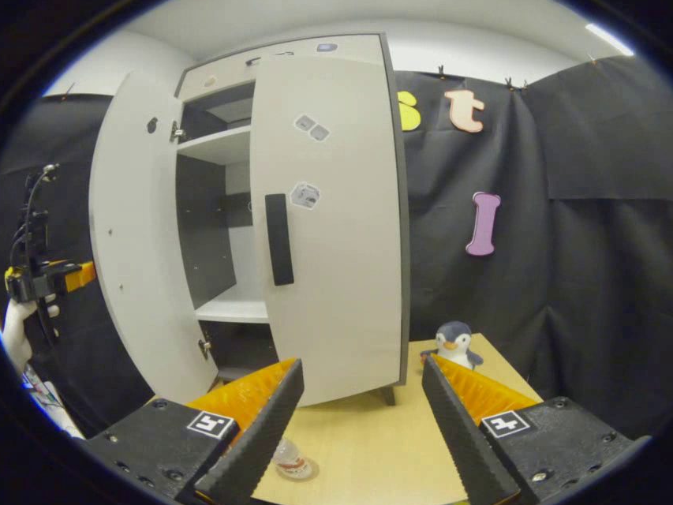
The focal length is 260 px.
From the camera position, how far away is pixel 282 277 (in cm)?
39.4

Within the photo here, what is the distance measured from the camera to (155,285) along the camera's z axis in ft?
1.27

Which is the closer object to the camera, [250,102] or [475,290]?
[250,102]

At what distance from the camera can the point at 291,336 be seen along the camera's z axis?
17.21 inches

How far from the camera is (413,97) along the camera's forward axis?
2.782ft

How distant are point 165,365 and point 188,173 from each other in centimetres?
48.9

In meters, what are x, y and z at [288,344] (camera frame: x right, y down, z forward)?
(-0.093, 0.194, 0.438)

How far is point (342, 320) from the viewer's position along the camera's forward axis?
45.7 cm

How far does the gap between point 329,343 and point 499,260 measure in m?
0.85

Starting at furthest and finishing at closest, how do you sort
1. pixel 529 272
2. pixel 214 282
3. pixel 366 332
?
pixel 529 272
pixel 214 282
pixel 366 332

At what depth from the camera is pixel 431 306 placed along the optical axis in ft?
3.26

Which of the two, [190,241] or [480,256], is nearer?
[190,241]

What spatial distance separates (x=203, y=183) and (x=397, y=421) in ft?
2.92

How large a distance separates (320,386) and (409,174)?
2.854 feet

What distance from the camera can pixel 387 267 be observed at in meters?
0.46

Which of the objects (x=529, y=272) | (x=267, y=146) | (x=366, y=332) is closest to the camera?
(x=267, y=146)

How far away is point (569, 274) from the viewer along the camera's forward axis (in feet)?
2.38

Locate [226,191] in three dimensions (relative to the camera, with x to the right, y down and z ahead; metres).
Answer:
(-0.340, -0.214, 0.703)

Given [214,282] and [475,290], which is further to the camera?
[475,290]

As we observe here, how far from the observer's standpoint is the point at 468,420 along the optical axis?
6.5 cm

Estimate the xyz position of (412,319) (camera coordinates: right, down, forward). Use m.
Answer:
(0.323, 0.326, 1.012)

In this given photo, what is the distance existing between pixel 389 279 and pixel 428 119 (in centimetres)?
84.7

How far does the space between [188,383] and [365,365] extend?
412mm
